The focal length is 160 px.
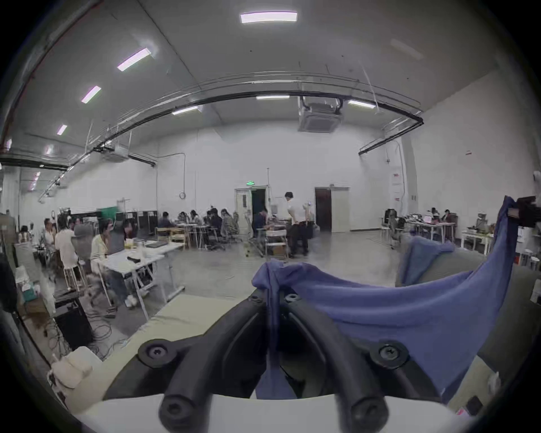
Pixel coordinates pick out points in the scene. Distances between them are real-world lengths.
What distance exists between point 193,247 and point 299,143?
6.217 m

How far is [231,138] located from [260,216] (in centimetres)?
492.1

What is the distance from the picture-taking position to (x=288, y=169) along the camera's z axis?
22.829 ft

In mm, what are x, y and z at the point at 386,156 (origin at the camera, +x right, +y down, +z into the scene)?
(6090, -3174, 6621)

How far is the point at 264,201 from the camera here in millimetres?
7078

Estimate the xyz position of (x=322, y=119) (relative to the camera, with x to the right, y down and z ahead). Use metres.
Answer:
(1.243, -2.353, 3.272)

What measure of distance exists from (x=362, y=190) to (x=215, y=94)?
7.427m

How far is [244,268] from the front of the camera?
3.237m

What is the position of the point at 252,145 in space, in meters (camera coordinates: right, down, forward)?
(-0.865, -3.323, 6.942)

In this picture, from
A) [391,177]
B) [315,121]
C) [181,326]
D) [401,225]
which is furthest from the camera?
[391,177]

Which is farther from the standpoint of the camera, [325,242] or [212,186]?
[212,186]

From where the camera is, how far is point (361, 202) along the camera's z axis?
6.892 m

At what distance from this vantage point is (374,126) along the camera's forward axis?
20.597 ft

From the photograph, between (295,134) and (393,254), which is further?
(295,134)

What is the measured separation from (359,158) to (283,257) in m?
6.286

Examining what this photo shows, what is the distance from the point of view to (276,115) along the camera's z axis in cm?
636.8

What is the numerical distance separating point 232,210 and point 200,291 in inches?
203.91

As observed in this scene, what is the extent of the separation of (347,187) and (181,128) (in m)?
8.694

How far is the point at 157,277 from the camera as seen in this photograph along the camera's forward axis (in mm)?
1412

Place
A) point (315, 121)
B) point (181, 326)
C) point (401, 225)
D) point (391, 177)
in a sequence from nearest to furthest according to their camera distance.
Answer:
point (181, 326) → point (315, 121) → point (401, 225) → point (391, 177)

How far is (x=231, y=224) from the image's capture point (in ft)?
17.993

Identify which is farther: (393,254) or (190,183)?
(190,183)

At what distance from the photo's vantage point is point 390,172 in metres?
6.518
